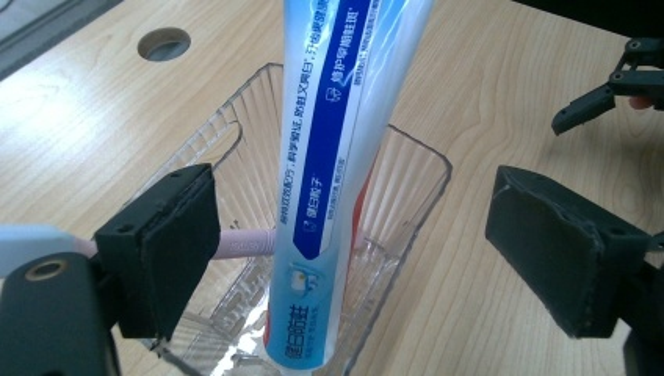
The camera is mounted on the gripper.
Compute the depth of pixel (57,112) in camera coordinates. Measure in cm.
Roughly 28 cm from the viewpoint.
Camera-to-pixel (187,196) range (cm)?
Roughly 8 cm.
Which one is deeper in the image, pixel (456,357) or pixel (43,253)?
Pixel (456,357) sits farther back.
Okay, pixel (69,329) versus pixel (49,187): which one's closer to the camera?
The closer one is pixel (69,329).
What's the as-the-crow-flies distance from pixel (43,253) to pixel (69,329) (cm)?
5 cm
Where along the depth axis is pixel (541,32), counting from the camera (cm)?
About 34 cm from the camera.
